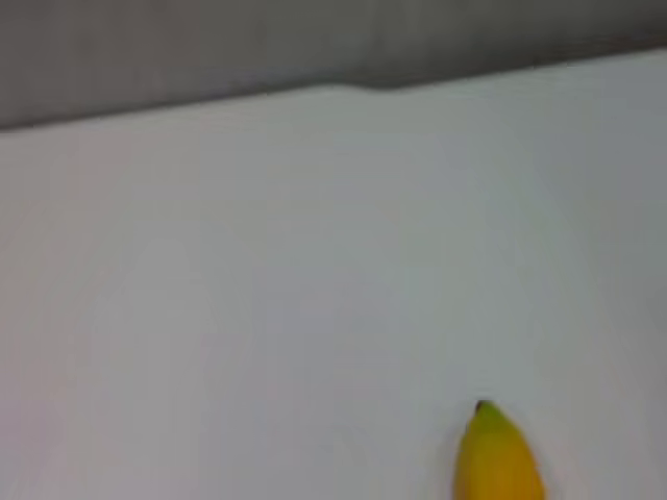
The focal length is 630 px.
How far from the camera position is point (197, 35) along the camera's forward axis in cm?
53.8

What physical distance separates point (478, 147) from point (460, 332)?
197mm

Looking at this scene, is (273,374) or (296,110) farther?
(296,110)

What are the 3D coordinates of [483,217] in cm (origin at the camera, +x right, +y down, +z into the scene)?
(11.4, -2.6, 46.3)

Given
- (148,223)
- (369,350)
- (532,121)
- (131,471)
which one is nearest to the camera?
(131,471)

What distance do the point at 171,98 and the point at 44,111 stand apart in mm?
113

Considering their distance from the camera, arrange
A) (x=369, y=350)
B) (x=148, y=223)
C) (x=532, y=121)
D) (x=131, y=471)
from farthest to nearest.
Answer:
(x=532, y=121)
(x=148, y=223)
(x=369, y=350)
(x=131, y=471)

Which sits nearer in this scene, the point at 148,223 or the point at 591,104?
the point at 148,223

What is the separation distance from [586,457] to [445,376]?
0.269 feet

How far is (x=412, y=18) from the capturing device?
21.80 inches

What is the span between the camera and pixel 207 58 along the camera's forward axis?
0.557 meters

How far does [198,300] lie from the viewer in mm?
421

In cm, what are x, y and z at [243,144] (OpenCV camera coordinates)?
(-7.1, -9.3, 54.6)

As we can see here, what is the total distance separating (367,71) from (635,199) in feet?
0.850

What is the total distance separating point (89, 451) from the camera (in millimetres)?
345

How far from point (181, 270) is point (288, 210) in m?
0.093

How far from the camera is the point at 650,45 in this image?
62.1 centimetres

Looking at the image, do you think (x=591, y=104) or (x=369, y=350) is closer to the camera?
(x=369, y=350)

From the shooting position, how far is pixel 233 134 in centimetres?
55.7

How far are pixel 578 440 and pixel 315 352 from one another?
151 millimetres

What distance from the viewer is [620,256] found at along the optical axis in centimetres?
42.8

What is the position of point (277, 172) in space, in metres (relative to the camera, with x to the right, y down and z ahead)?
(-0.040, -0.066, 0.516)

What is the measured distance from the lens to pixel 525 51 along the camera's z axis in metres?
0.601
